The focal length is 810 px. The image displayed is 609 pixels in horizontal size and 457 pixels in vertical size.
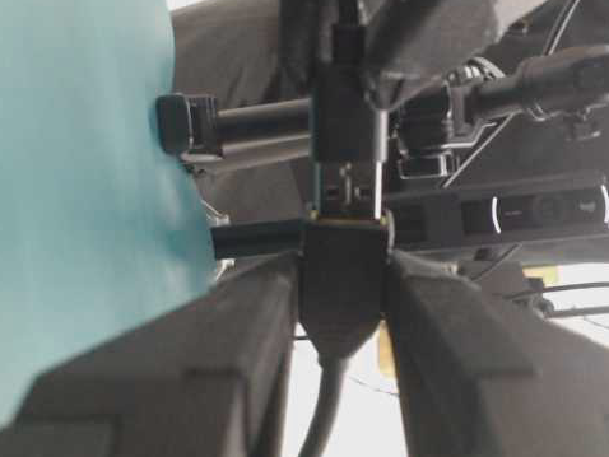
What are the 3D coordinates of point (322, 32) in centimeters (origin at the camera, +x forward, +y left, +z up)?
(13.7, -0.3, 3.3)

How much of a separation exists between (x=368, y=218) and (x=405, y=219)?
310mm

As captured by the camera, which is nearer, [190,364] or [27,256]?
[190,364]

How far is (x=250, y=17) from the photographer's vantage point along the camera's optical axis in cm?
108.5

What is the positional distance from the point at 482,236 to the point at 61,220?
22.9 cm

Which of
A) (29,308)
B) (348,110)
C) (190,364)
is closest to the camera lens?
(190,364)

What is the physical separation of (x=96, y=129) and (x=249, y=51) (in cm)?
68.6

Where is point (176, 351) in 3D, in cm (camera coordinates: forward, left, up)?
(8.8, 1.4, -1.3)

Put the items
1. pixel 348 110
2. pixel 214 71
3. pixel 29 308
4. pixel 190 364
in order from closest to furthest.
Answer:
pixel 190 364
pixel 348 110
pixel 29 308
pixel 214 71

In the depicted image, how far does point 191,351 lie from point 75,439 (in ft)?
0.063

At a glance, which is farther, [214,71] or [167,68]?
[214,71]

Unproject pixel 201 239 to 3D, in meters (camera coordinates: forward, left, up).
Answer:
(0.517, 0.065, -0.007)

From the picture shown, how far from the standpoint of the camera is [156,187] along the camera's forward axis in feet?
1.526

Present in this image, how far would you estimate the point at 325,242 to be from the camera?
15.6cm

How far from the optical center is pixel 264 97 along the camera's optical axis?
1039 mm

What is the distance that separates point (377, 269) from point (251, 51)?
3.091ft

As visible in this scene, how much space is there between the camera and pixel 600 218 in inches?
17.49

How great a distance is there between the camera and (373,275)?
156 millimetres

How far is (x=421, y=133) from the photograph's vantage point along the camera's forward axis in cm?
51.0

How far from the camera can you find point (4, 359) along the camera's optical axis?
312 mm

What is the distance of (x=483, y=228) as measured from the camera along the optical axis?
456 millimetres

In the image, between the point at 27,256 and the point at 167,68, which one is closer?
the point at 27,256
